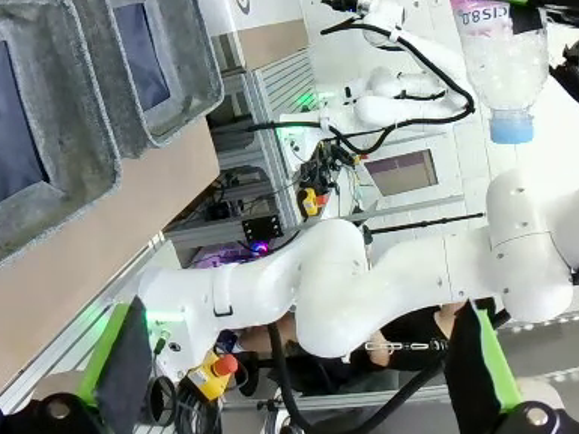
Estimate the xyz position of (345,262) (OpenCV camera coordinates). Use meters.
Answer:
(0.088, 0.072, 0.864)

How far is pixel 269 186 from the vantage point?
6.573ft

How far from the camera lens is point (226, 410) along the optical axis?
1.215m

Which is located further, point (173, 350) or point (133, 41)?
point (173, 350)

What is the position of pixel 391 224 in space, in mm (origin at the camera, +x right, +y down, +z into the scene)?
(620, 49, 3280)

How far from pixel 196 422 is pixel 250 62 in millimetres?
1249

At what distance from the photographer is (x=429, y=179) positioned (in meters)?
2.708

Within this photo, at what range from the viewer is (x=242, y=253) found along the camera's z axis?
2175mm

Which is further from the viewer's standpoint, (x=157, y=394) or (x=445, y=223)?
(x=445, y=223)

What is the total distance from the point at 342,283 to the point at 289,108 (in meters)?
1.482

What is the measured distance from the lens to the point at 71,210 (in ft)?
1.712

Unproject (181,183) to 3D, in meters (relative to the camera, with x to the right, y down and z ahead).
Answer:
(-0.177, -0.053, 0.881)

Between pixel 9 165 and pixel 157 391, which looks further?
pixel 157 391

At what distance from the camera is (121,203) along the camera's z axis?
0.705 metres

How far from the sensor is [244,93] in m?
1.893

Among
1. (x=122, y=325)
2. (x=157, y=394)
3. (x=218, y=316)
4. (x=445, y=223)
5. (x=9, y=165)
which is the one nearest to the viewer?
(x=122, y=325)

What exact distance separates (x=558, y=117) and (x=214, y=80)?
2831mm

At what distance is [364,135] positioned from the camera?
1994 mm

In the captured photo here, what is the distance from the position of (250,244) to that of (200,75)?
4.358 feet

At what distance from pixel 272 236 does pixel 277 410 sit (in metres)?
0.971

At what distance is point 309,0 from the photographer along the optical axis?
3.010 meters

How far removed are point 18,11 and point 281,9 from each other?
79.98 inches

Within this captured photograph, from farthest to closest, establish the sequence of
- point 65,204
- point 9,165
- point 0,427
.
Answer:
1. point 65,204
2. point 9,165
3. point 0,427
